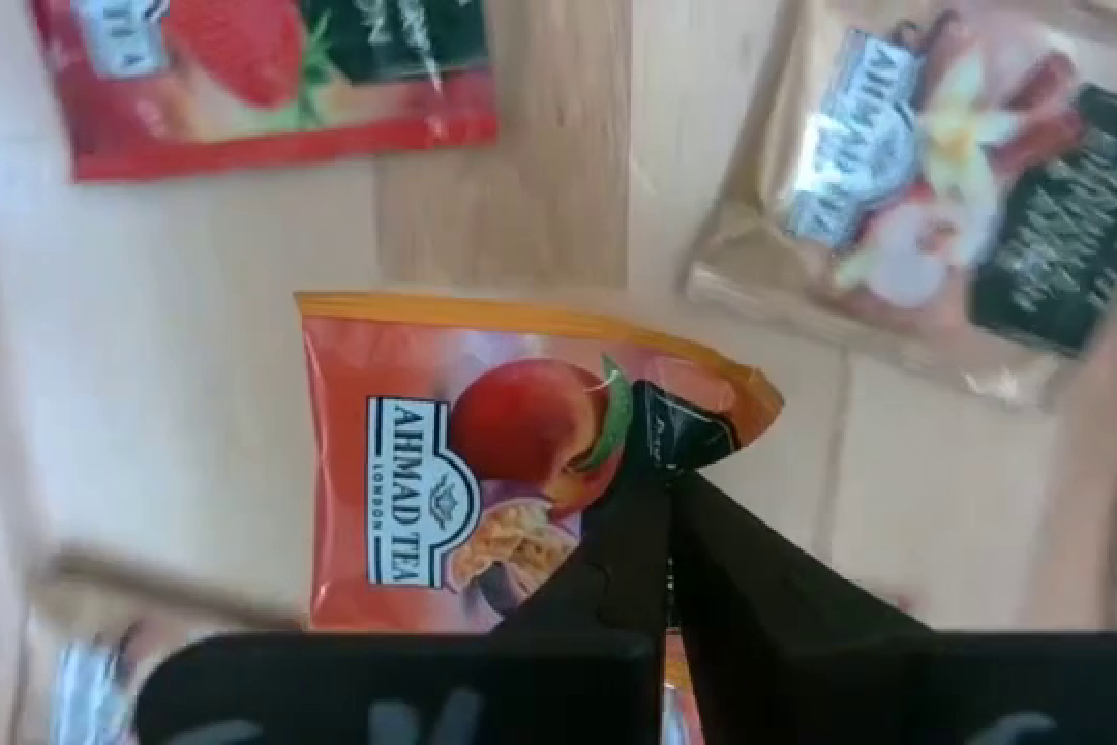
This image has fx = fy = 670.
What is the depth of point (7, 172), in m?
0.12
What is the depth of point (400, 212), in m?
0.12
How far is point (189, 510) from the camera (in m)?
0.14
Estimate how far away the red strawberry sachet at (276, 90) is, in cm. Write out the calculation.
Actual size ~ 7.5 cm
Edge pixels: (56, 90), (493, 90)
Size in the image = 493 - 56 = 437 px
Depth = focal length * actual size / size in the image = 670 * 7.5 / 437 = 11.5 cm
